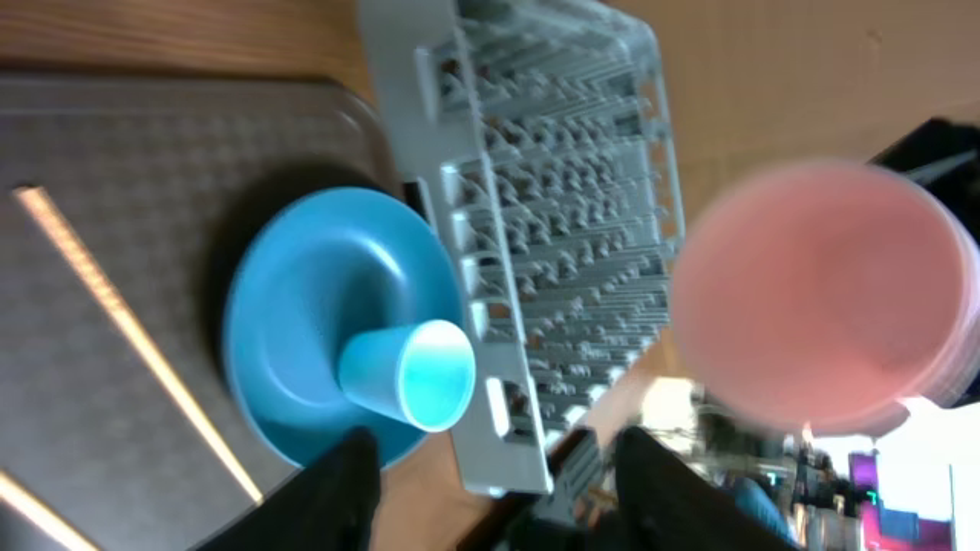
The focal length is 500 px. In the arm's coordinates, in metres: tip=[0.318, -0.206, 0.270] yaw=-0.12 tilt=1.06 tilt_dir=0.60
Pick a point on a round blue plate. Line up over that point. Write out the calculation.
Round blue plate: at (345, 268)
Going straight down, the gripper lands at: (74, 384)
Error right in the picture ~ 0.159 m
Error up in the picture ~ 0.085 m
Picture right, in the arm's axes = (cos(yaw), sin(yaw)) = (cos(-0.12), sin(-0.12)) = (0.993, -0.120)
Picture up, in the arm's axes = (-sin(yaw), cos(yaw)) = (0.120, 0.993)
Move = error right * picture right + error up * picture up = 0.159 * (0.993, -0.120) + 0.085 * (0.120, 0.993) = (0.168, 0.065) m
New position = tip + move = (0.318, -0.206) + (0.168, 0.065) = (0.486, -0.141) m
Length of the move = sqrt(0.168**2 + 0.065**2) = 0.180 m
Already lined up (within 0.02 m)? 0.180 >= 0.02, so no
